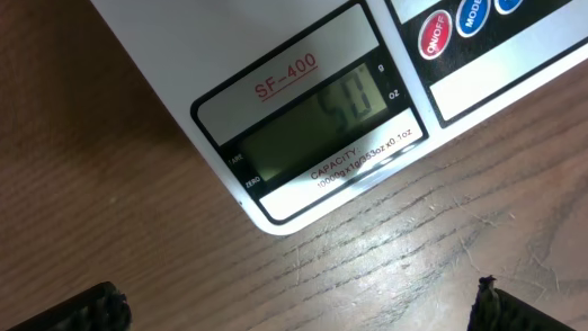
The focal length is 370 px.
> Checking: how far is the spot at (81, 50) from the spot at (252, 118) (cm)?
~7.2 centimetres
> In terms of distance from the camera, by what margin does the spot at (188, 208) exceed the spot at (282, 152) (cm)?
~2.3 centimetres
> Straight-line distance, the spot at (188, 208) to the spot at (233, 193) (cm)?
~3.1 centimetres
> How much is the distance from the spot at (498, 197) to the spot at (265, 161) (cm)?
~10.6 centimetres
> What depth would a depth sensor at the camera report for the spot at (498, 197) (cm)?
~16.0 centimetres
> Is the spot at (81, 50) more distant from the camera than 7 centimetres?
yes
